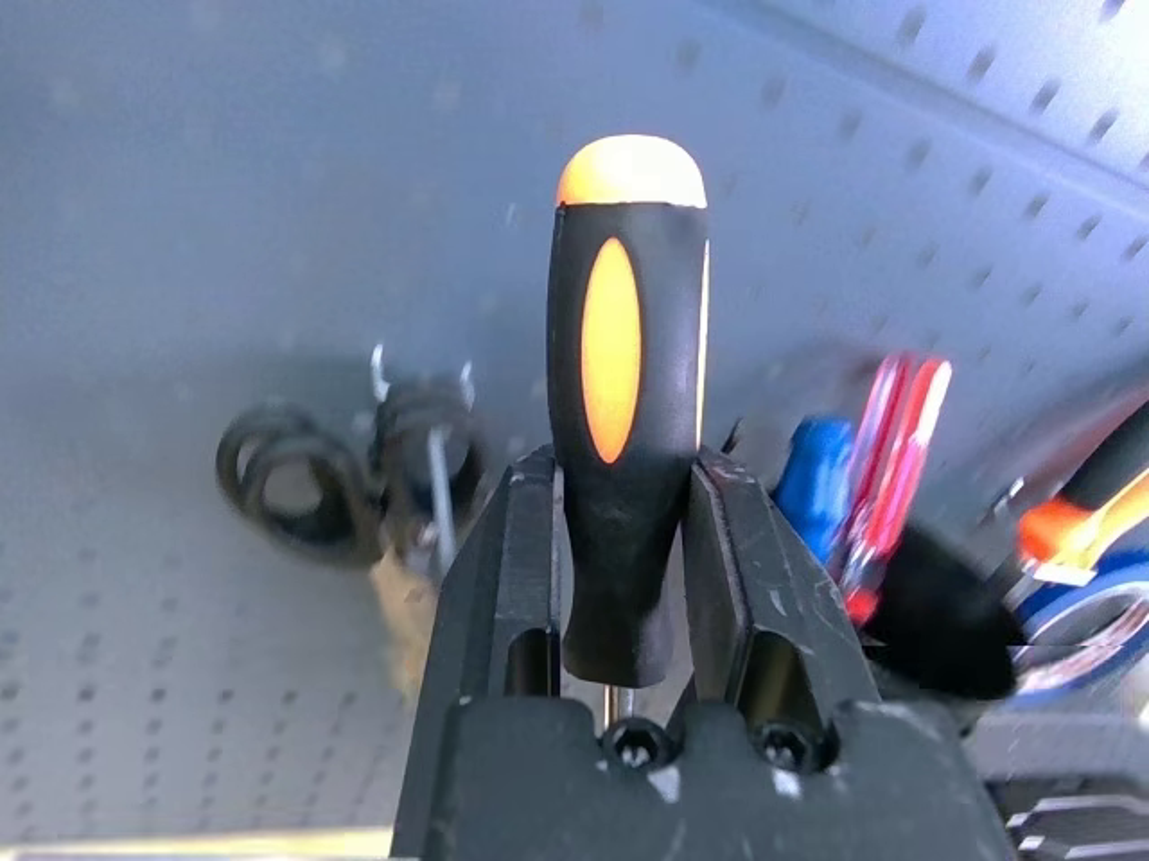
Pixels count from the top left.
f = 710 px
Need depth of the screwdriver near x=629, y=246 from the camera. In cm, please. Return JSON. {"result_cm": 10.3}
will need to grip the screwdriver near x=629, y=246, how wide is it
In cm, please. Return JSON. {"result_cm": 2.5}
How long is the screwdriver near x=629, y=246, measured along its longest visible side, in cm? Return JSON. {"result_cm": 9.1}
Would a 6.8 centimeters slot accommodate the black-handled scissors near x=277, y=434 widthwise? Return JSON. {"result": true}
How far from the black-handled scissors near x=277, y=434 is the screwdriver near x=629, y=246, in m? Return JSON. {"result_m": 0.119}
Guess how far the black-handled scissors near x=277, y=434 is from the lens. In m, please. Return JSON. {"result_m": 0.182}
